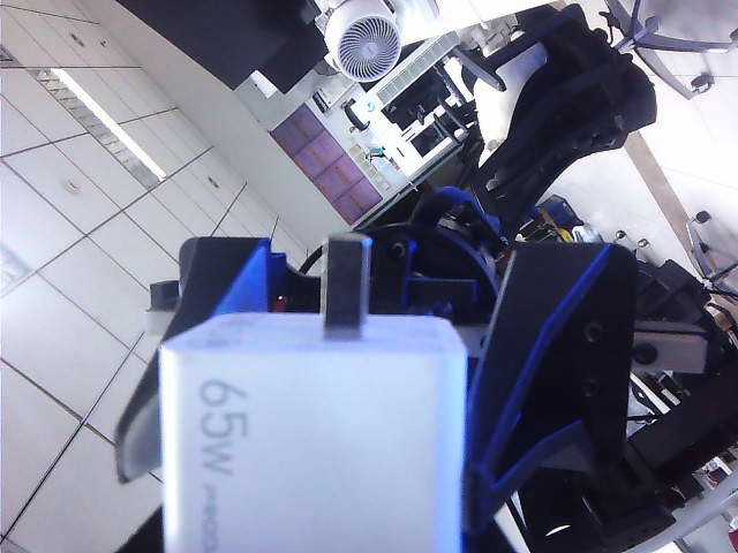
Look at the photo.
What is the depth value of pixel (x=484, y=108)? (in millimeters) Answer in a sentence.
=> In this image, the depth of pixel (x=484, y=108) is roughly 1798 mm.
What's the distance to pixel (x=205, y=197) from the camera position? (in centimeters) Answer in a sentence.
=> From the lens, pixel (x=205, y=197) is about 461 cm away.
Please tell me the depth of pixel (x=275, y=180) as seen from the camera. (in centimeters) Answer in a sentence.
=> From where the picture was taken, pixel (x=275, y=180) is about 549 cm away.
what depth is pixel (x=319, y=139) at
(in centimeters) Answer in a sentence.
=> Pixel (x=319, y=139) appears at a camera distance of 528 cm.
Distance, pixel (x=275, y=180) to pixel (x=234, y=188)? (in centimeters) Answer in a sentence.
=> Measured point to point, pixel (x=275, y=180) and pixel (x=234, y=188) are 44 cm apart.
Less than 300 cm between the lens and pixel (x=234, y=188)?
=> No.
